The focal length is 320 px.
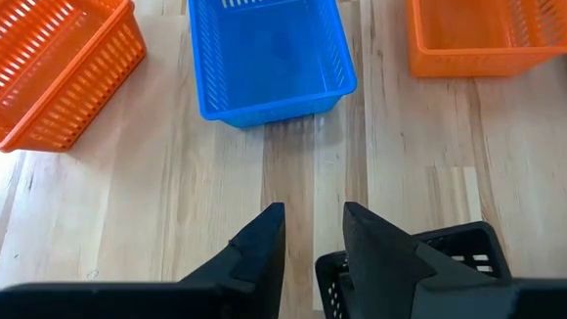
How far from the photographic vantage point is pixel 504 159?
25.8 cm

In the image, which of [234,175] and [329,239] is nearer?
[329,239]

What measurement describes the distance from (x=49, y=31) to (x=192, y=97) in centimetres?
16.5

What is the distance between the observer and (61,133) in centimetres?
27.6

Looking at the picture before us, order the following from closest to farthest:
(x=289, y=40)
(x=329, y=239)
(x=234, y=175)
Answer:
(x=329, y=239) < (x=234, y=175) < (x=289, y=40)

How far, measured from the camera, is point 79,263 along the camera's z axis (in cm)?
26.7

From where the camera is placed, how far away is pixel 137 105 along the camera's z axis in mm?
305

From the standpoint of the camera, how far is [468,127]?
10.55 inches

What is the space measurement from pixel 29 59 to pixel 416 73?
1.223 ft

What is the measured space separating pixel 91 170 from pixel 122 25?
13.1cm

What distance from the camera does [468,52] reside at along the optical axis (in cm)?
22.9

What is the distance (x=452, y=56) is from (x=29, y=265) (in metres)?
0.383

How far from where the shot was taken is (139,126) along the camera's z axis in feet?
0.979

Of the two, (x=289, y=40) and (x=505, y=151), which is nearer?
(x=505, y=151)

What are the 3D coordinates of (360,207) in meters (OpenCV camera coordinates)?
(0.025, 0.016, 0.101)

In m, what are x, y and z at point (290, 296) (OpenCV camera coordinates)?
(0.006, 0.107, 0.244)

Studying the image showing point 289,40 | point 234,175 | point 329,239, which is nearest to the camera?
point 329,239

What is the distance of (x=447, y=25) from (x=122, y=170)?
33.1 cm

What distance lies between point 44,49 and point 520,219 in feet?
1.528

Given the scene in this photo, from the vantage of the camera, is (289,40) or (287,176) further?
(289,40)

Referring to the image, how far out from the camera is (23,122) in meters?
0.235

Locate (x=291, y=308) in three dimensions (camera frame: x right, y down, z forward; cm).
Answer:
(0.7, 11.5, 24.1)

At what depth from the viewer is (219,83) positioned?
0.905ft
